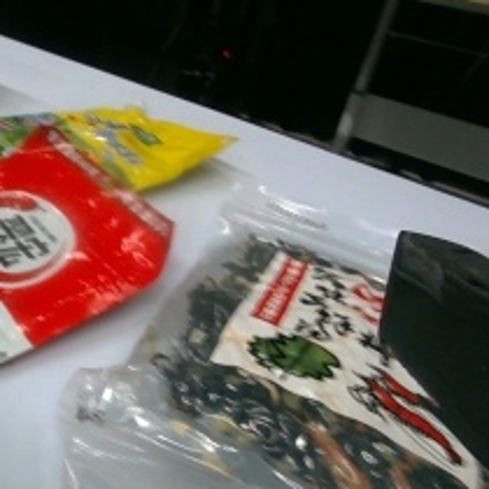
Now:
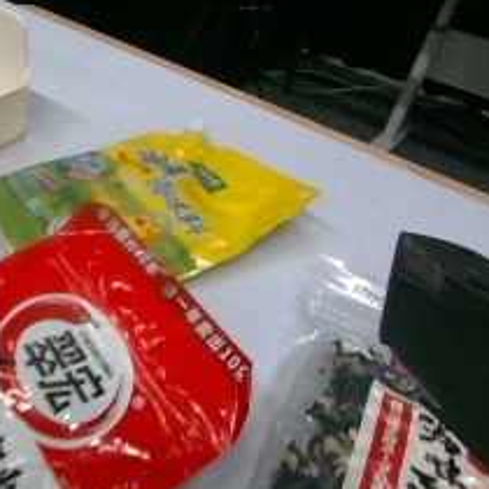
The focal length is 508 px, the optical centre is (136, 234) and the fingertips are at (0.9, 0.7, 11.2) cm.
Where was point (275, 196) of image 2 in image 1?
[201, 148]
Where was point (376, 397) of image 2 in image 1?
[279, 259]
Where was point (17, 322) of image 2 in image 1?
out of view
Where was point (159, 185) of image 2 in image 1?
[102, 133]
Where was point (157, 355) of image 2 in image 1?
[96, 227]
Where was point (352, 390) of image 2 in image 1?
[261, 256]
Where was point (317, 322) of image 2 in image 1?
[236, 223]
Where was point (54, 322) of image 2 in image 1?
[7, 210]
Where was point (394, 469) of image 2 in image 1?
[290, 291]
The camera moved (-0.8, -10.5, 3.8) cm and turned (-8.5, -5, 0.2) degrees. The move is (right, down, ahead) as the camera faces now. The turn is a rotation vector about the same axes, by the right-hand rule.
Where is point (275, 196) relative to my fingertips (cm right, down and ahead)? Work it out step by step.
In image 1: (201, 148)
Lens distortion: small
Corrected for the turn = (201, 148) rotated by (8.5, 5, -0.2) degrees = (250, 65)
Shift in y = 65 - 196 = -131 px
Pixels from centre = 65 - 234 = -169 px
Depth = (focal length * move down - pixels from centre * move ahead) / shift = (508 * (-10.5) - (-169) * 3.8) / (-131) = (-5334 - (-642.2)) / (-131) = -4691.8 / (-131) = 35.8 cm
Right of the camera = (x - centre x) * depth / focal length = (275 - 136) * 35.8 / 508 = 9.8 cm
Down from the camera = (y - centre y) * depth / focal length = (196 - 234) * 35.8 / 508 = -2.7 cm
Offset = (right, down, depth) - fingertips = (9.8, -2.7, 35.8) - (0.9, 0.7, 11.2) = (8.9, -3.4, 24.6) cm
Is that point where the fingertips would close? no
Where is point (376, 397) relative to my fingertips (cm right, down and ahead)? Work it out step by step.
In image 1: (279, 259)
Lens distortion: small
Corrected for the turn = (279, 259) rotated by (8.5, 5, -0.2) degrees = (329, 182)
Shift in y = 182 - 397 = -215 px
Pixels from centre = 182 - 234 = -52 px
Depth = (focal length * move down - pixels from centre * move ahead) / shift = (508 * (-10.5) - (-52) * 3.8) / (-215) = (-5334 - (-197.6)) / (-215) = -5136.4 / (-215) = 23.9 cm
Right of the camera = (x - centre x) * depth / focal length = (376 - 136) * 23.9 / 508 = 11.3 cm
Down from the camera = (y - centre y) * depth / focal length = (397 - 234) * 23.9 / 508 = 7.7 cm
Offset = (right, down, depth) - fingertips = (11.3, 7.7, 23.9) - (0.9, 0.7, 11.2) = (10.4, 7.0, 12.7) cm
Is that point where the fingertips would close? no
